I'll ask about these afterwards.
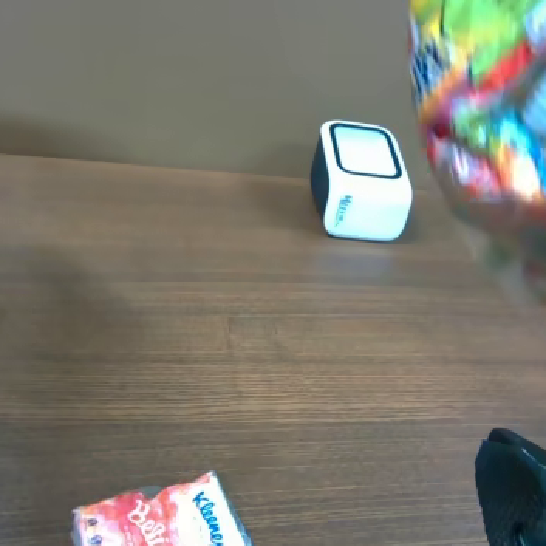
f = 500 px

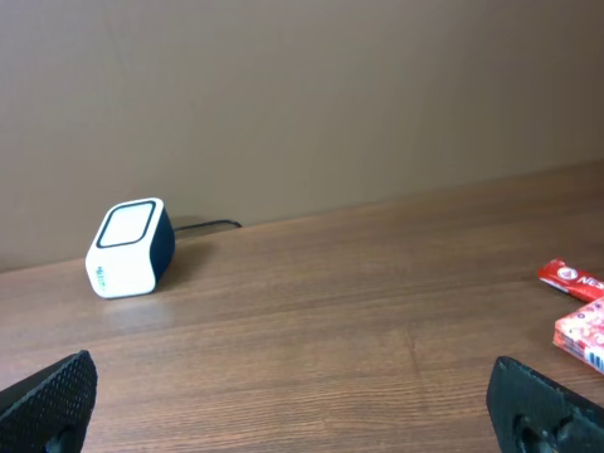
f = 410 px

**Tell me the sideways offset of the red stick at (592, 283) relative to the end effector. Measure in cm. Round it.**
26 centimeters to the right.

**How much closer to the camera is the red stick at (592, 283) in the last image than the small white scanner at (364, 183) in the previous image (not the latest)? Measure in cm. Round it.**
16 centimeters.

